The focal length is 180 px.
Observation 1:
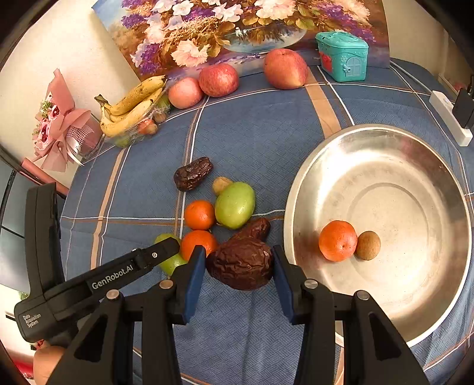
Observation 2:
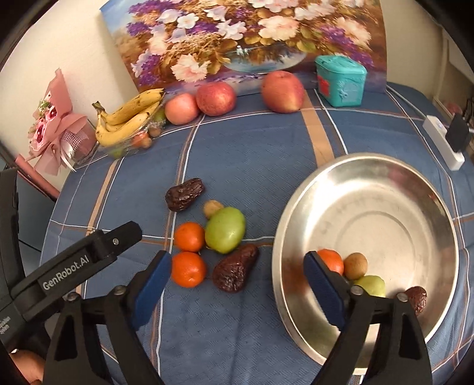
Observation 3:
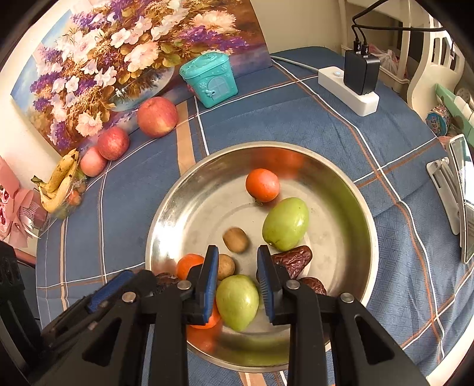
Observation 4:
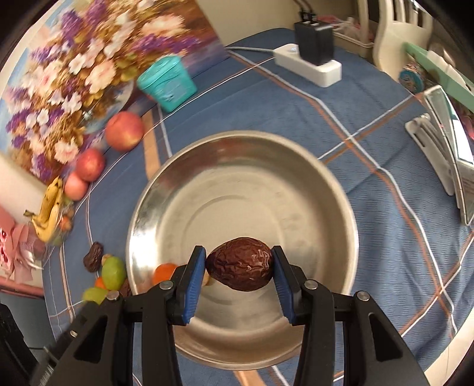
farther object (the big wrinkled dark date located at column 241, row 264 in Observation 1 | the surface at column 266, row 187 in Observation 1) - The surface at column 266, row 187 in Observation 1.
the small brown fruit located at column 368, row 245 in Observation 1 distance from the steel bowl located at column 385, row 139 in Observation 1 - 12.7 centimetres.
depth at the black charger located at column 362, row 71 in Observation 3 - 15.2 centimetres.
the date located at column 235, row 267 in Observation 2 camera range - 16.2 centimetres.
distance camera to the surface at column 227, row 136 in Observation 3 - 24.4 centimetres.
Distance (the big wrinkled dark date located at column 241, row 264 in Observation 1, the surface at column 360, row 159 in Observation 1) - 17.8 centimetres.
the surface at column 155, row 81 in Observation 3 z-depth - 28.6 centimetres.
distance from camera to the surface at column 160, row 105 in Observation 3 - 26.0 centimetres.
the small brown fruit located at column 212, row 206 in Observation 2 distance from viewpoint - 20.7 centimetres.
